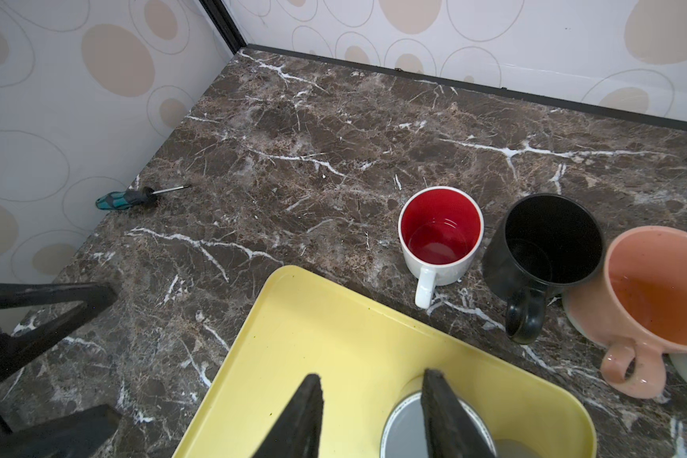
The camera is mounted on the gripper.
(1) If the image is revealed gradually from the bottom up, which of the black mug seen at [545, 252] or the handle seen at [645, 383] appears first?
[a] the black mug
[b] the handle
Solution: [b]
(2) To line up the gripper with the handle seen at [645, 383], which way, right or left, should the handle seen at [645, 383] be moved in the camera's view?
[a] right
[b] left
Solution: [b]
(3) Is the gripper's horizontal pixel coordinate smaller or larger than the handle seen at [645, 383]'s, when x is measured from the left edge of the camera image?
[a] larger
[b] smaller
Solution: [b]
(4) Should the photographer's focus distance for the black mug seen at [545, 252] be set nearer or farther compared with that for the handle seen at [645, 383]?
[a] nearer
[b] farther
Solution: [b]
